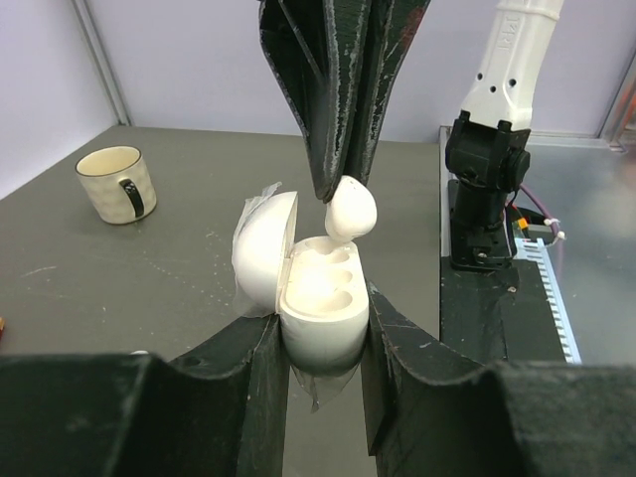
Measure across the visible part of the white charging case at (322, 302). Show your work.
Real size: about 5.3 cm
Edge pixels: (258, 208), (359, 356)
Apparent size = sqrt((359 - 258)^2 + (356 - 208)^2) = 179 px
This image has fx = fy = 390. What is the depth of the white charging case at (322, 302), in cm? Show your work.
Depth = focal length * real size / apparent size = 390 * 5.3 / 179 = 11.5 cm
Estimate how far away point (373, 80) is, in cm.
12.3
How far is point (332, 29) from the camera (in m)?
0.11
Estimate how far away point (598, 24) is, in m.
0.62
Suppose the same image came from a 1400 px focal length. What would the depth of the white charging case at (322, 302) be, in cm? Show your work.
Depth = focal length * real size / apparent size = 1400 * 5.3 / 179 = 41.5 cm
